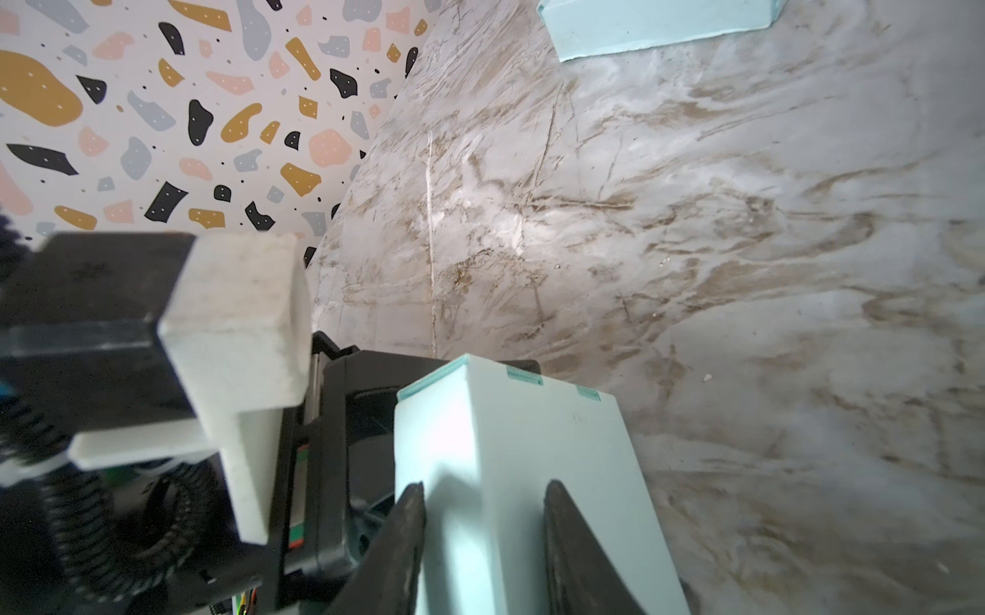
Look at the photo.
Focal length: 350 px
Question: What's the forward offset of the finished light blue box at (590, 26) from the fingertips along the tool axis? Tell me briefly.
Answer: Roughly 9.6 inches.

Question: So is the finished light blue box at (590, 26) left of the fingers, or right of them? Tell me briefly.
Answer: Right, I think.

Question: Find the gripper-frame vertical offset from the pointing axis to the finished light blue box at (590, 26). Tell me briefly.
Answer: Shift 5.6 inches up to line up.

